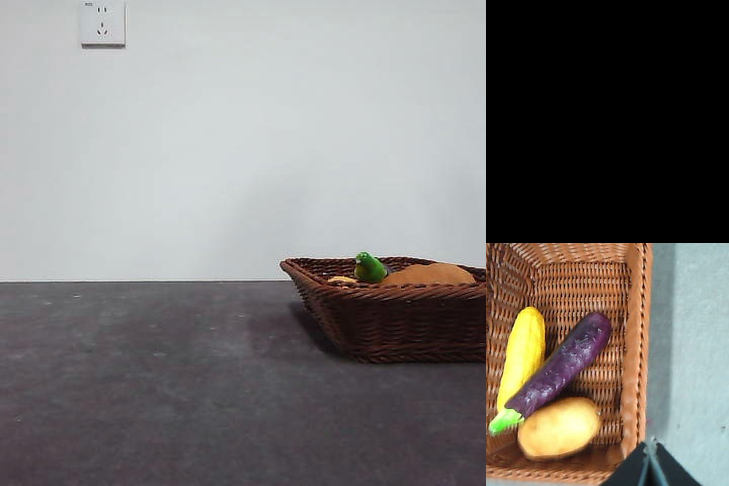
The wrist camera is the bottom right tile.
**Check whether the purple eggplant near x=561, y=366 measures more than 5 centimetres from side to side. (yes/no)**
No

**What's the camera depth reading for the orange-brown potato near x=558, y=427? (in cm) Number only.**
32.8

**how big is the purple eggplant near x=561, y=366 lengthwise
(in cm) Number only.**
15.1

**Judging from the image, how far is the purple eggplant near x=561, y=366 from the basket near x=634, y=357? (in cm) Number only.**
7.7

